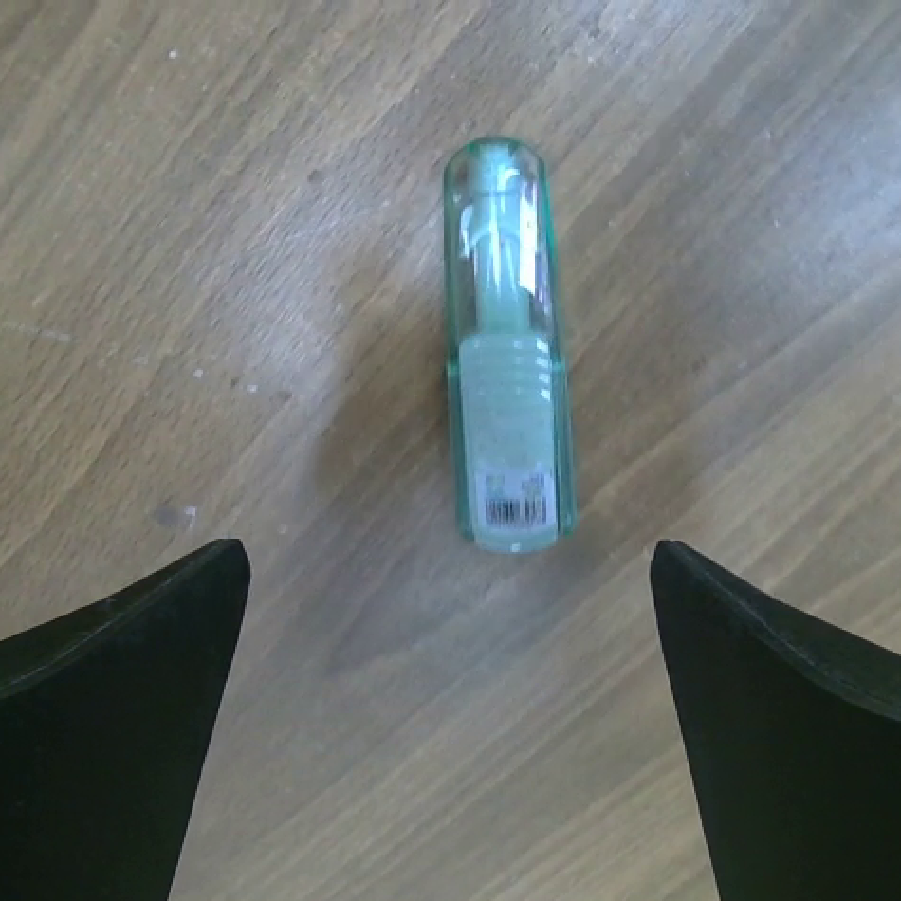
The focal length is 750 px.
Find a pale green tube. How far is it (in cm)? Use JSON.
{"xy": [509, 416], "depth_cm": 15.5}
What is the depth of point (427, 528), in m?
0.180
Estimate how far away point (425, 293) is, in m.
0.162
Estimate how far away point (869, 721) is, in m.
0.066
